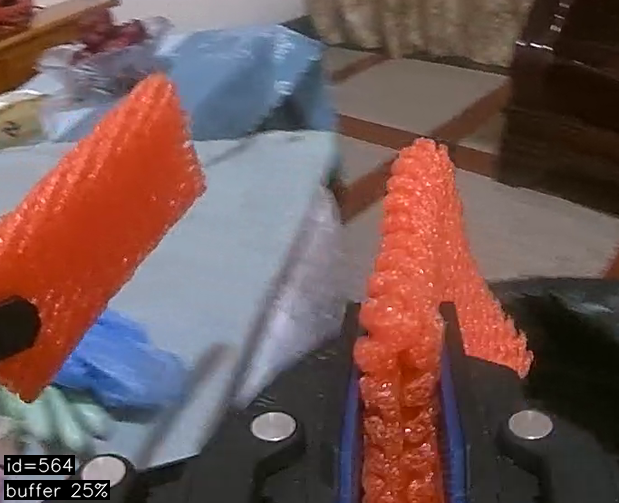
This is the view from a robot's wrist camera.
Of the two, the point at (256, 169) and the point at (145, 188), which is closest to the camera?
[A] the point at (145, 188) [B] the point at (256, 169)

A

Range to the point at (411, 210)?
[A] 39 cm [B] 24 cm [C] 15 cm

C

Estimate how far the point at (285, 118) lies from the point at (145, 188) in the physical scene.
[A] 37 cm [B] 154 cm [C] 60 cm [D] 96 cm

D

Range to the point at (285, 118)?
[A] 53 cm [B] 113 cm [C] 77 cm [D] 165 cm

B

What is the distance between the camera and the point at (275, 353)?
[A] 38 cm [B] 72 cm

A

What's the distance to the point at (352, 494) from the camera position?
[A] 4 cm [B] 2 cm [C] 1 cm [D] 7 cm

D

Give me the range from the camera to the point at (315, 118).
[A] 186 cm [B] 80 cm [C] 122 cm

C

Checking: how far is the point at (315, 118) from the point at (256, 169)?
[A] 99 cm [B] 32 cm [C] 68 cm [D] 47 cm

C

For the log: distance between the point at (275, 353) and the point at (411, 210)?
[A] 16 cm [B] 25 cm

B

